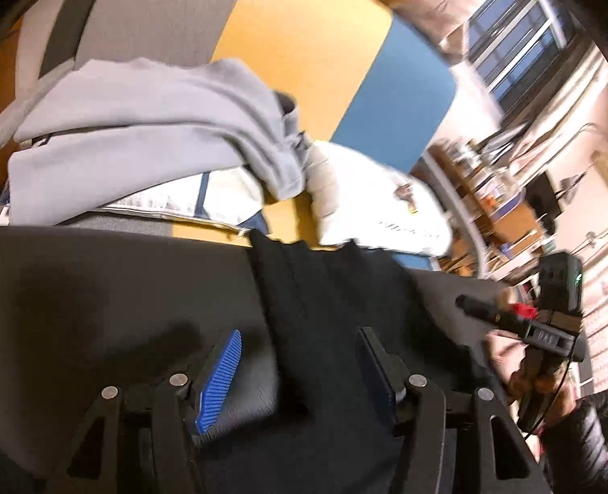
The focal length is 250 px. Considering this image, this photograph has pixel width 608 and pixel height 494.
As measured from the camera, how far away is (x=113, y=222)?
32.6 centimetres

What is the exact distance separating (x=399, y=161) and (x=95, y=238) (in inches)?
34.52

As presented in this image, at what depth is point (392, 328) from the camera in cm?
24.5

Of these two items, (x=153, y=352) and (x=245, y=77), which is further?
(x=245, y=77)

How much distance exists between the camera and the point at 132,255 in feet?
0.532

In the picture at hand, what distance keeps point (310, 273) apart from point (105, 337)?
0.609 feet

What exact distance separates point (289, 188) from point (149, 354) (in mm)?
442

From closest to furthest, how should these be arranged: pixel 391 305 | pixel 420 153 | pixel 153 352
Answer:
pixel 153 352 → pixel 391 305 → pixel 420 153

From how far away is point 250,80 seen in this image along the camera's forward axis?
42.9 cm

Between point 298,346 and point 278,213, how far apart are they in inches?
15.23

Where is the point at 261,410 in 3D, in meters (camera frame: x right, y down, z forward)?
(-0.030, 0.114, 0.145)

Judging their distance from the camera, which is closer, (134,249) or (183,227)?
(134,249)

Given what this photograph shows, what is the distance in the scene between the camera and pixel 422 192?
70.6 centimetres

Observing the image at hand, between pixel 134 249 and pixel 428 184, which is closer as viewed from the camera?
pixel 134 249

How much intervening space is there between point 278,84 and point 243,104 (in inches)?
6.93

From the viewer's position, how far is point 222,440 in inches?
4.64

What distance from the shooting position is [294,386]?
0.164m

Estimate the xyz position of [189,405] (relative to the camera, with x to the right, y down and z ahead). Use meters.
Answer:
(-0.036, 0.049, 0.059)

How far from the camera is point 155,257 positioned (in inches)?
6.77

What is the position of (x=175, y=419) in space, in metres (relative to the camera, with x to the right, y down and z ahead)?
(-0.035, 0.047, 0.049)

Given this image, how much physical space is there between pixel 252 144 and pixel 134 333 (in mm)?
367

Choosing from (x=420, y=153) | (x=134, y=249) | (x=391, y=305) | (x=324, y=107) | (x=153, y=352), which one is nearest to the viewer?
(x=153, y=352)

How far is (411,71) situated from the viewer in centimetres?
55.9
